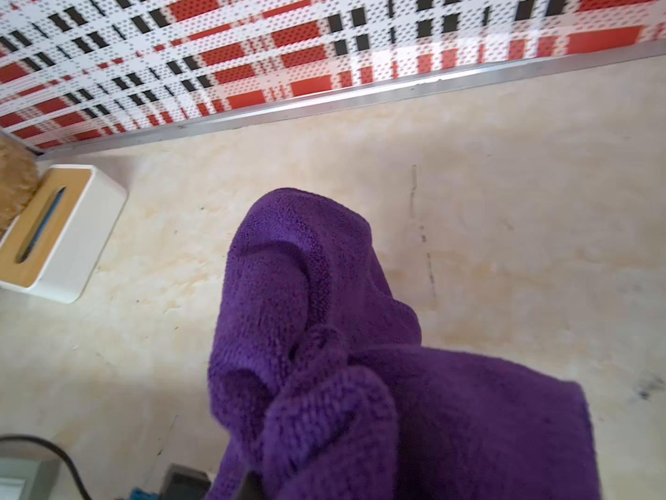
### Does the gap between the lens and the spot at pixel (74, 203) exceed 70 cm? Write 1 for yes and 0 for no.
0

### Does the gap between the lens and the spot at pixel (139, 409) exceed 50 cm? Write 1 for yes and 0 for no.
0

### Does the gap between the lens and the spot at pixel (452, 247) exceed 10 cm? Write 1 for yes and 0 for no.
1

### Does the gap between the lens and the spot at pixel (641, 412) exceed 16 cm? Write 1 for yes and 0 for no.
1

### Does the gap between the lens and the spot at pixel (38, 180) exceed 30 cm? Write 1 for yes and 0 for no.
1

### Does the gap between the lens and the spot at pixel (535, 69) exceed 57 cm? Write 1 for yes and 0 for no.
0

